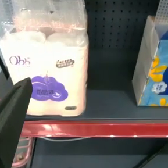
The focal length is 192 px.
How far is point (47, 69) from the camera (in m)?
0.361
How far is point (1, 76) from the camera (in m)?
1.227
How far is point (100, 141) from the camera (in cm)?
84.7
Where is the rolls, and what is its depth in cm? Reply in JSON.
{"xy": [43, 56], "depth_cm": 34.2}
